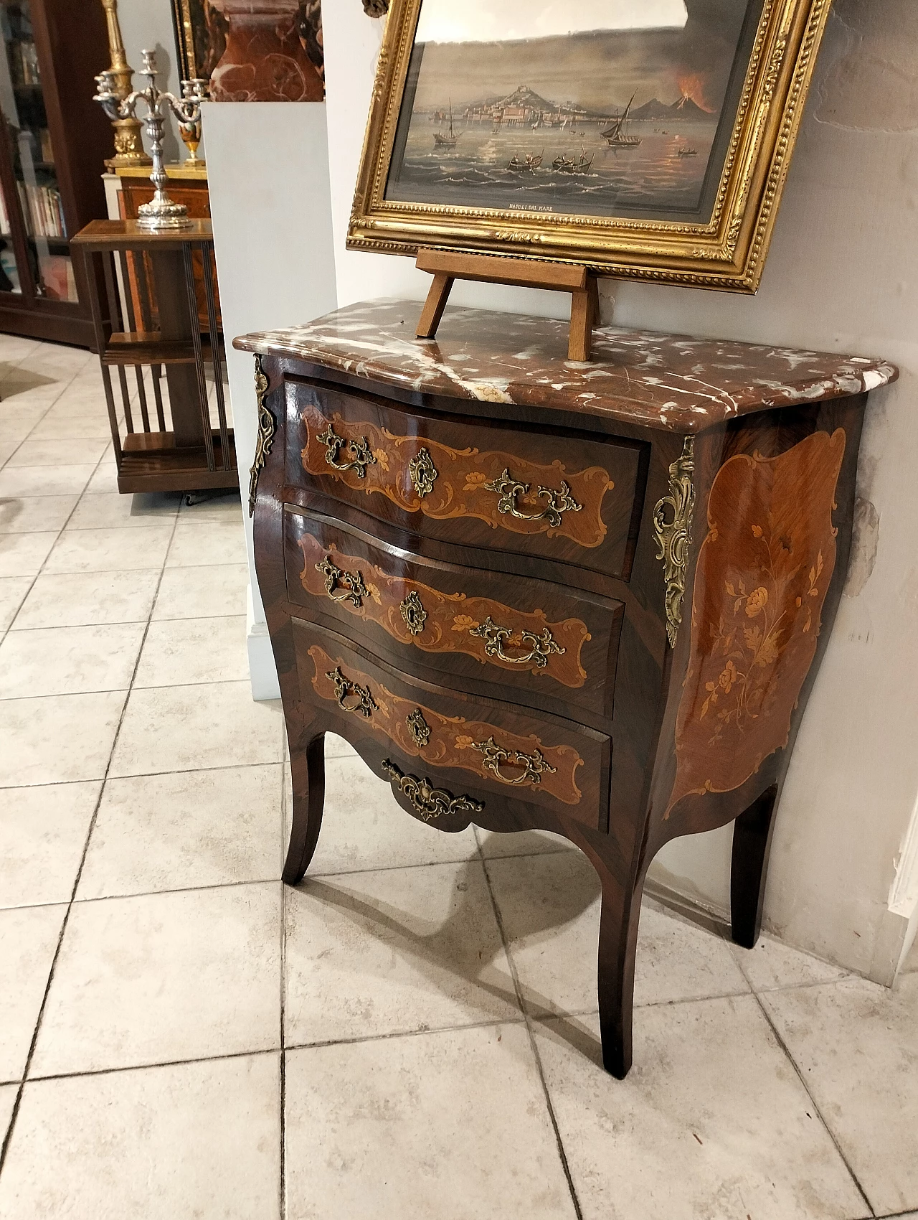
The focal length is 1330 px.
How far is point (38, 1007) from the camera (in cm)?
179.0
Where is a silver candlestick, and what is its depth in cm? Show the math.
Pixel: (154, 125)
Edge pixels: (144, 52), (167, 231)
Apparent size = √((167 − 144)² + (231 − 52)²) = 180 px
Actual size ≈ 44.2 cm
Distance from the camera = focal length × actual size ÷ apparent size = 1330 × 44.2 ÷ 180 = 326.6 cm
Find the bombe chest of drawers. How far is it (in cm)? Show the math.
Pixel: (552, 582)
Edge pixels: (235, 344), (790, 747)
Apparent size = √((790 − 235)² + (747 − 344)²) = 686 px
Actual size ≈ 78.6 cm
Distance from the camera = focal length × actual size ÷ apparent size = 1330 × 78.6 ÷ 686 = 152.4 cm
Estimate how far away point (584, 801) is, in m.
1.567
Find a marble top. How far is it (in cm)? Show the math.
Pixel: (564, 383)
Edge pixels: (238, 339), (886, 383)
Apparent size = √((886 − 238)² + (383 − 339)²) = 649 px
Actual size ≈ 71.6 cm
Distance from the camera = focal length × actual size ÷ apparent size = 1330 × 71.6 ÷ 649 = 146.7 cm
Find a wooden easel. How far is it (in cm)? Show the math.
Pixel: (516, 277)
Edge pixels: (418, 270), (599, 304)
Apparent size = √((599 − 418)² + (304 − 270)²) = 184 px
Actual size ≈ 20.8 cm
Distance from the camera = focal length × actual size ÷ apparent size = 1330 × 20.8 ÷ 184 = 150.3 cm
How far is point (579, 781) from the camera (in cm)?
155.9
